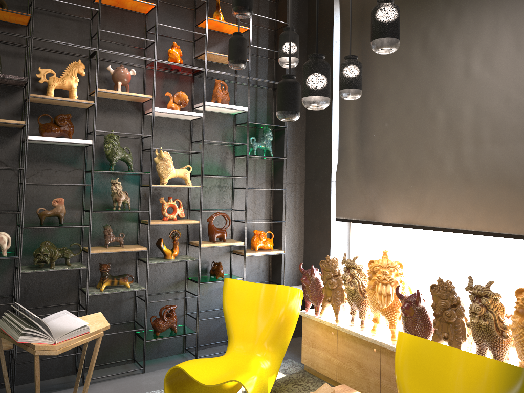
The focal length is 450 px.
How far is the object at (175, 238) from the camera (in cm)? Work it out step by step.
Opposite edges: (172, 230), (172, 259)
True size ≈ 27.5 cm
Size in the image = 259 - 230 = 29 px
Depth = focal length × true size / size in the image = 450 × 27.5 / 29 = 426.7 cm
